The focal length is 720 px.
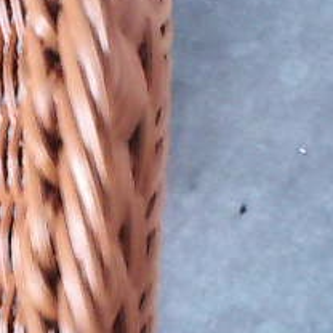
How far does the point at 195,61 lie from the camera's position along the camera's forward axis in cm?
32.6

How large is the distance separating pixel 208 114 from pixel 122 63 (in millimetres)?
199

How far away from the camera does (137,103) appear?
0.129 metres

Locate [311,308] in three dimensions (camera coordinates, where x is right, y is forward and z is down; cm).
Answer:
(5.5, 27.9, 5.4)

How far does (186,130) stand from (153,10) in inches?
6.92

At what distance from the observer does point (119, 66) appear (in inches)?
4.54

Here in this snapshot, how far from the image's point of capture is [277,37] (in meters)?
0.315

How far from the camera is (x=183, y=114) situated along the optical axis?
0.320 m

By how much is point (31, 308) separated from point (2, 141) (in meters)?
0.101

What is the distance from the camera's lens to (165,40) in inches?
6.29

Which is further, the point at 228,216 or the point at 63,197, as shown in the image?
the point at 228,216

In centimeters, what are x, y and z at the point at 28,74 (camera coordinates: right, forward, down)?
(-2.1, 11.0, -1.4)

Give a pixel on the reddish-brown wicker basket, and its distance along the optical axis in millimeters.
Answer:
(64, 181), 104 millimeters

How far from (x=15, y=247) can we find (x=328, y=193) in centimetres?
14.9

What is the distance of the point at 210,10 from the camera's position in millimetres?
330

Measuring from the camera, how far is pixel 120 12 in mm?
118

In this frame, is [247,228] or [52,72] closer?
[52,72]
